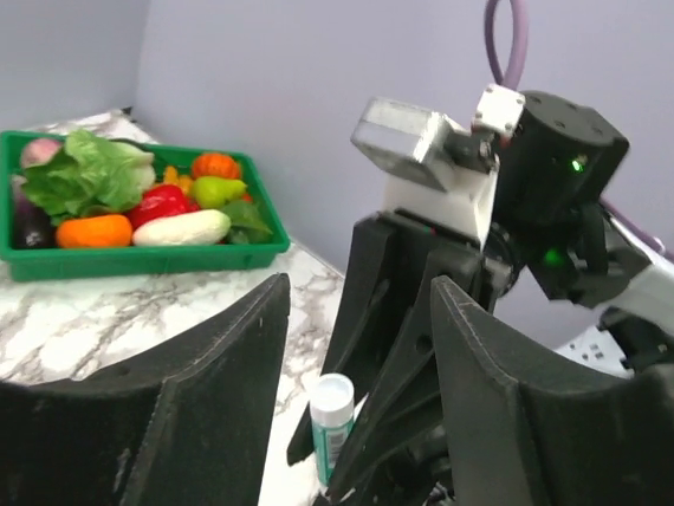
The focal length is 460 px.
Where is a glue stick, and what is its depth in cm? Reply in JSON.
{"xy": [332, 399], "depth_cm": 20.0}
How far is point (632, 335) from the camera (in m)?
0.494
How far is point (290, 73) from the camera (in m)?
0.776
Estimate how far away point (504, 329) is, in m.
0.097
